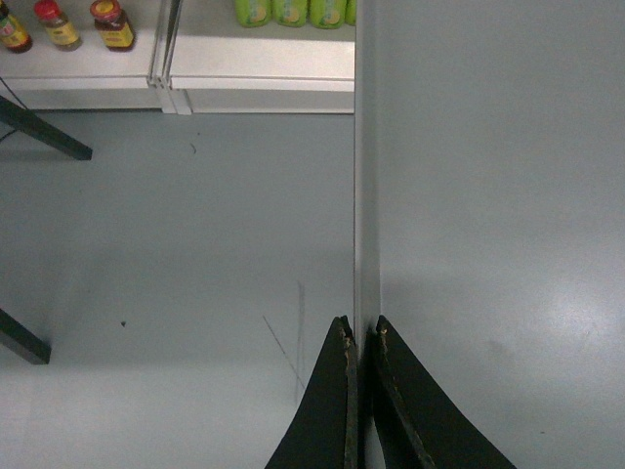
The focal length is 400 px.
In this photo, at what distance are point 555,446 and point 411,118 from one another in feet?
0.342

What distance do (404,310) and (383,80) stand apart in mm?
85

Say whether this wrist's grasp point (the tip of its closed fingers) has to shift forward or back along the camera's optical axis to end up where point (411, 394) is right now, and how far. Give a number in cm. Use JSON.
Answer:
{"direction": "back", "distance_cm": 2.8}

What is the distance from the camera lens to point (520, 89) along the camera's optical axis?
0.417ft

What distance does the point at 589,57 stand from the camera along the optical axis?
5.47 inches

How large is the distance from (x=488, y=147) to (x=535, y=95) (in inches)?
1.08

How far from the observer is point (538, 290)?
4.15 inches

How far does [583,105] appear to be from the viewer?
0.130 metres

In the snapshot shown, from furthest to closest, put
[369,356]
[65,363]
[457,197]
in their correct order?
1. [65,363]
2. [457,197]
3. [369,356]

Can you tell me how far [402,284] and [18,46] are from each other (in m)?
1.239

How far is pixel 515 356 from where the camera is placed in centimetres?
10.0

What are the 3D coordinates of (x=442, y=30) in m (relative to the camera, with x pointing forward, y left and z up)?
(0.140, -0.044, 0.076)

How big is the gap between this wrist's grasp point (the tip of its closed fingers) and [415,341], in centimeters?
1.6

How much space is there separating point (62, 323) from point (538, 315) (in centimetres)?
105.3

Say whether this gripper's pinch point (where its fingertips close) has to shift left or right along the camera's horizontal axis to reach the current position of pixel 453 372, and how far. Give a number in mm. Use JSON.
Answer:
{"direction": "right", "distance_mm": 25}

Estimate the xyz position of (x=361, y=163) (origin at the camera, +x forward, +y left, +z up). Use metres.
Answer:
(0.136, -0.014, 0.028)

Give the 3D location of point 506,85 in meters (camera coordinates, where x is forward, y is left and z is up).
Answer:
(0.128, -0.060, 0.052)

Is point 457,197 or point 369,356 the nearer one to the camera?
point 369,356

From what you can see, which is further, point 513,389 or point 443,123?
point 443,123

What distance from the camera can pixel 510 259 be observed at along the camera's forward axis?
10.7 cm

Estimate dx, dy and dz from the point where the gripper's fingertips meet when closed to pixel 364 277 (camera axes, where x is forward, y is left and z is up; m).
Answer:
(0.014, -0.004, 0.013)

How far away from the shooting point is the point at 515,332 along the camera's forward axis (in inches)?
4.01

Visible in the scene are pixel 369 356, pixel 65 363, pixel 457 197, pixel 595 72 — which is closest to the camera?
pixel 369 356

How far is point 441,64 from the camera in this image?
13.1 cm

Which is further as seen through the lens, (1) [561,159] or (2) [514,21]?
(2) [514,21]

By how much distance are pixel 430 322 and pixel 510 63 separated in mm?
93

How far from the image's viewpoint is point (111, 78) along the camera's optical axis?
3.171ft
